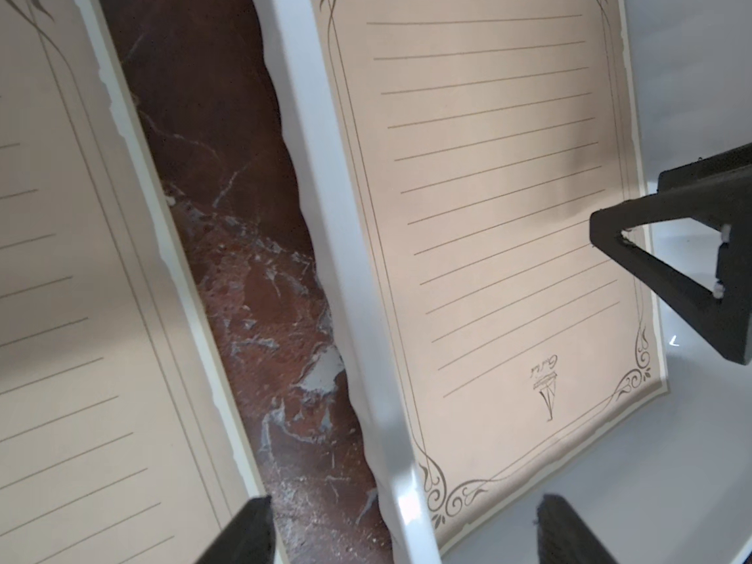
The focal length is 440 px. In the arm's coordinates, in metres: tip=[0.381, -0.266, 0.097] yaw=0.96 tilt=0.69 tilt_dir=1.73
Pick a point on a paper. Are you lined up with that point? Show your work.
Paper: pixel (16, 466)
Where the gripper would land if lowered straight down: (294, 410)
Offset right in the image ≈ -0.080 m
Offset up in the image ≈ -0.001 m
Image right, in the arm's axes = (cos(yaw), sin(yaw)) = (cos(0.96), sin(0.96)) = (0.574, 0.819)
Image up, in the arm's axes = (-sin(yaw), cos(yaw)) = (-0.819, 0.574)
Move = offset right × image right + offset up × image up = -0.080 × (0.574, 0.819) + (-0.001) × (-0.819, 0.574) = (-0.045, -0.066) m
Goal = tip + move = (0.381, -0.266) + (-0.045, -0.066) = (0.336, -0.332) m
Distance to move = √((-0.045)² + (-0.066)²) = 0.080 m
Lined up (within 0.02 m)? 0.080 ≥ 0.02, so no
